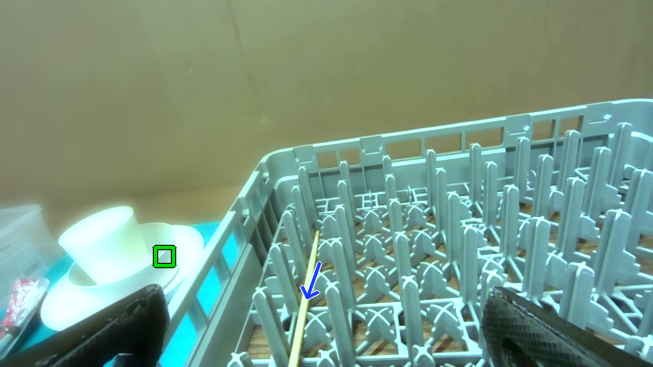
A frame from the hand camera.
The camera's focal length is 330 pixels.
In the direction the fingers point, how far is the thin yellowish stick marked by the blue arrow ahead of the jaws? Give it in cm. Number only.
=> 16.3
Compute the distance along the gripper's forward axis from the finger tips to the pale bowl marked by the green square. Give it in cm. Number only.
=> 23.8
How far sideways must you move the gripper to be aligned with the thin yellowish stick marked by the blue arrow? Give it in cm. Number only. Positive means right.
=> -1.6
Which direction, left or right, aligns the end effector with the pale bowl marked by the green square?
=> left
